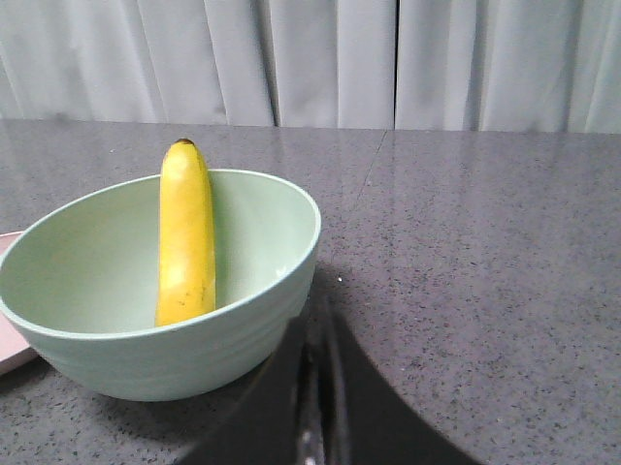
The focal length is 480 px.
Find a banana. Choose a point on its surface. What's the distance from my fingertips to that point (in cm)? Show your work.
Where the fingertips would meet: at (319, 352), depth ≈ 11.7 cm
Banana: at (187, 232), depth ≈ 34.6 cm
Forward = object depth - fingertip depth = 34.6 - 11.7 = 22.9 cm
Right of the fingertips ≈ -8.9 cm
Down from the fingertips ≈ -2.4 cm
Total distance = √(forward² + right² + down²) = √(22.9² + (-8.9)² + (-2.4)²) = 24.7 cm
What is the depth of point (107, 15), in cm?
78.3
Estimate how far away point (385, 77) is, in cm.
70.8
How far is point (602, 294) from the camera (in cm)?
36.9
